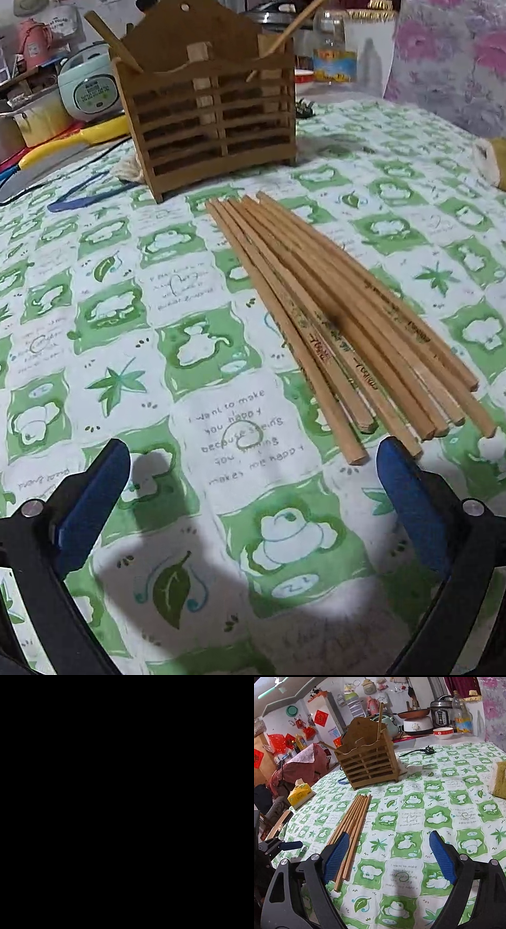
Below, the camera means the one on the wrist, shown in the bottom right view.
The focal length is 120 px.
The distance of the power plug near (428,749) from pixel (429,788) is about 23.0 cm.
The photo places pixel (373,758) at a depth of 28.4 cm.
Pixel (323,810) and pixel (359,876) sit about 24.1 cm from each other.
The camera sees pixel (429,788) at a depth of 23.4 cm.
The distance between the camera and pixel (323,810) comes out to 32.5 cm.
Measured from the camera, the power plug near (428,749) is 38.0 cm away.
